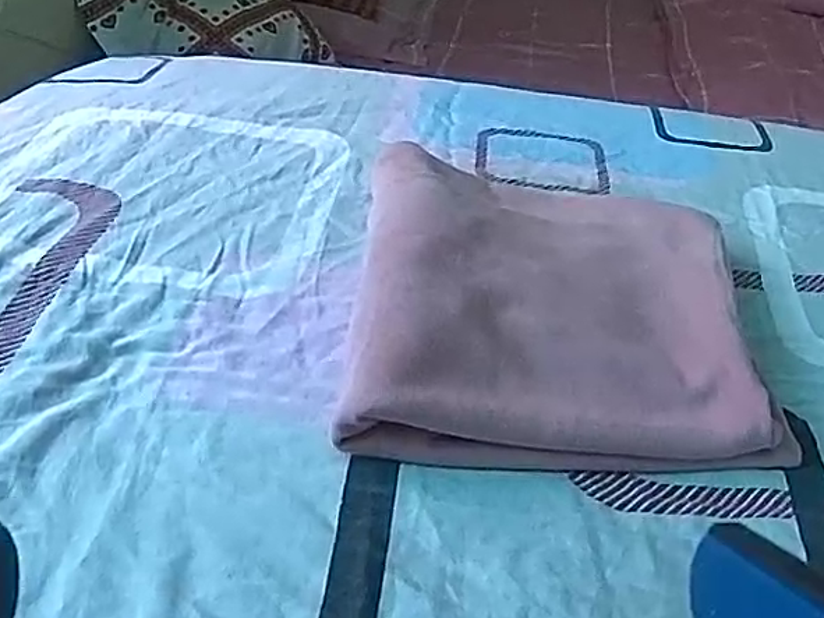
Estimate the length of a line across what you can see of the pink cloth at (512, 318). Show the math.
Actual size ~ 21.2 cm
Opposite edges: (357, 294), (747, 356)
Size in pixels = sqrt((747 - 357)**2 + (356 - 294)**2) = 395 px
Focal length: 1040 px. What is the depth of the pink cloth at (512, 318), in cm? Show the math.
Distance = focal length * actual size / size in pixels = 1040 * 21.2 / 395 = 55.8 cm
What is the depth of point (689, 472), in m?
0.494
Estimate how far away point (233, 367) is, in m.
0.579
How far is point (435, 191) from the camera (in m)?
0.646
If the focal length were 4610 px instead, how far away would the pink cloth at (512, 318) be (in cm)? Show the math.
Distance = focal length * actual size / size in pixels = 4610 * 21.2 / 395 = 247.4 cm
